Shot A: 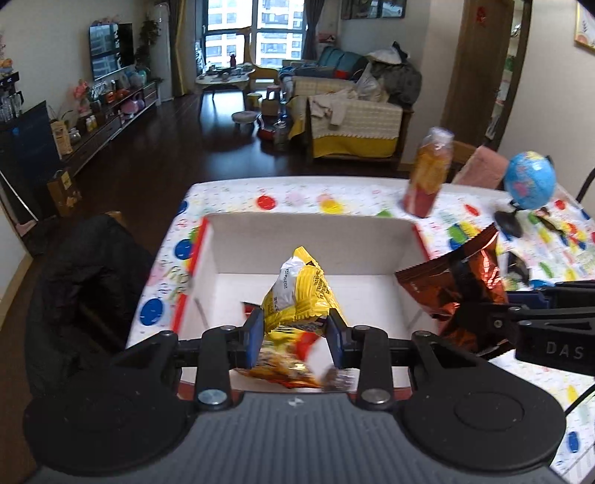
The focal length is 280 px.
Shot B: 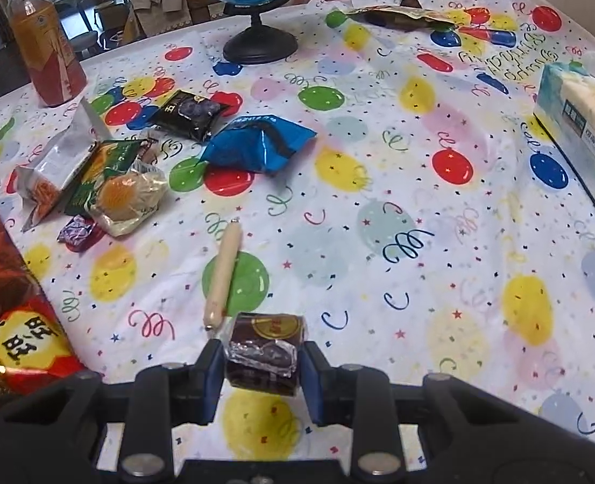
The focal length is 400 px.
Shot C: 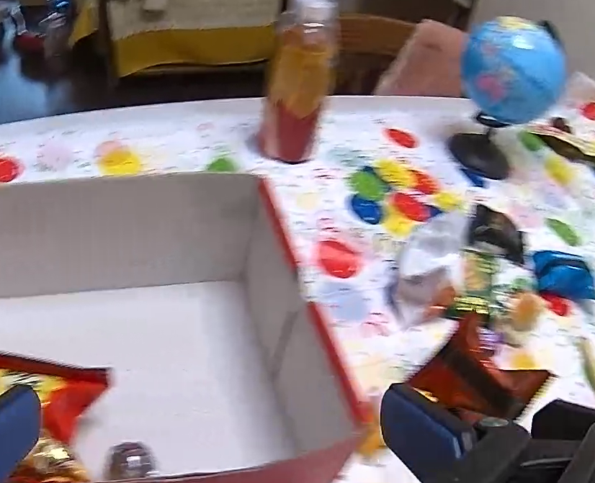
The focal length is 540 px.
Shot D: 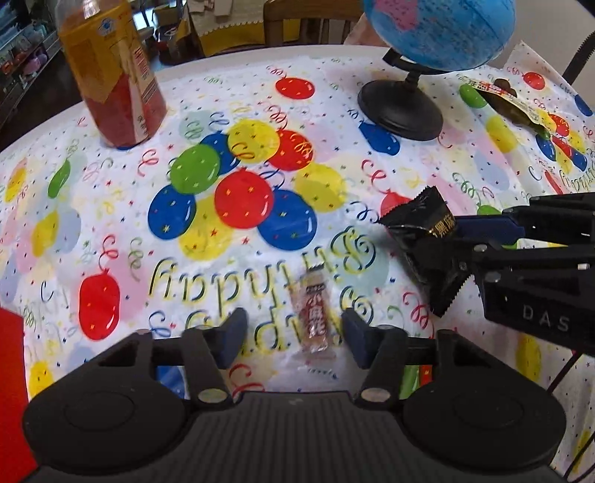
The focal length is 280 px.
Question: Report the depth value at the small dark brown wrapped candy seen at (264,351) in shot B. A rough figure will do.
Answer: 14 centimetres

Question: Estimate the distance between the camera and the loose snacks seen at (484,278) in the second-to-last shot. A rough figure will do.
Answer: 50 centimetres

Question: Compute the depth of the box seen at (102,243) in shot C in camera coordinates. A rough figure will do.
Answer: 40 centimetres

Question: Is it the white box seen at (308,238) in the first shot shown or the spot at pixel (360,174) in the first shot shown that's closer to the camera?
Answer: The white box seen at (308,238) in the first shot shown

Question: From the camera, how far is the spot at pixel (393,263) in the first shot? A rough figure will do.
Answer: 41 centimetres

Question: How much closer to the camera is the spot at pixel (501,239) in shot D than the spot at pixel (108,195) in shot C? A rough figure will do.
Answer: 24 centimetres

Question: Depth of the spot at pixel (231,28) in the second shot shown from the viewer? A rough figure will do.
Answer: 55 centimetres

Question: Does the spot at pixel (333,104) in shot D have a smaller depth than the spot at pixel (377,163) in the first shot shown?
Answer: Yes

